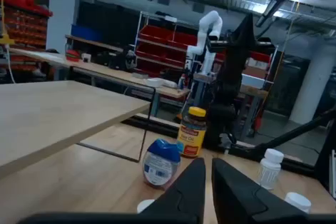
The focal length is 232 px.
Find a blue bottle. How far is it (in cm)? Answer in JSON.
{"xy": [160, 162], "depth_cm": 43.7}
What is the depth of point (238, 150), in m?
0.76
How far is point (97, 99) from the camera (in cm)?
41.4
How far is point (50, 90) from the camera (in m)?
0.40
